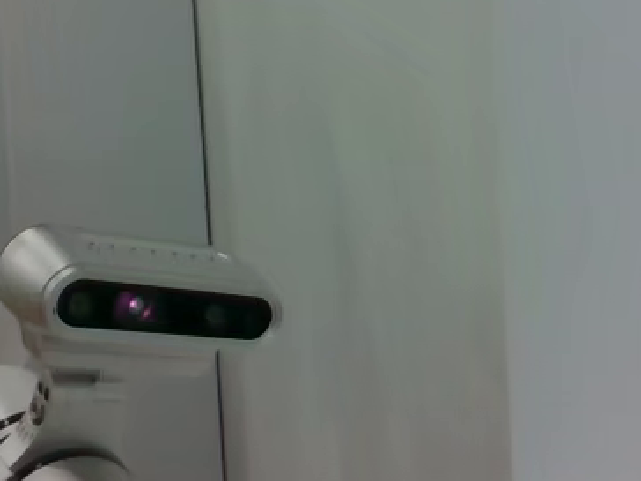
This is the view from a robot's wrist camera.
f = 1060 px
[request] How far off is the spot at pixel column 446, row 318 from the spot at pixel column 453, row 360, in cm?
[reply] About 5 centimeters, straight-line.
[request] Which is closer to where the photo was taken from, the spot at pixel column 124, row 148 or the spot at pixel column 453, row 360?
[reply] Should be the spot at pixel column 453, row 360.
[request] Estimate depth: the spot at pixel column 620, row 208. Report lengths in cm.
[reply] Close to 70 centimeters.
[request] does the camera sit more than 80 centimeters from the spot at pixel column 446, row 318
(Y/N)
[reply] Y.
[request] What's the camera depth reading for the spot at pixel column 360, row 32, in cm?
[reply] The spot at pixel column 360, row 32 sits about 141 centimeters away.
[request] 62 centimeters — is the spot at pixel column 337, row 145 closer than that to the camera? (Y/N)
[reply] N.
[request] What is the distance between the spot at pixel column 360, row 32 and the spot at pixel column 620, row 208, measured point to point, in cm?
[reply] approx 77 centimeters
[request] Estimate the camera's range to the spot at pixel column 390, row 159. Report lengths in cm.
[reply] About 135 centimeters.
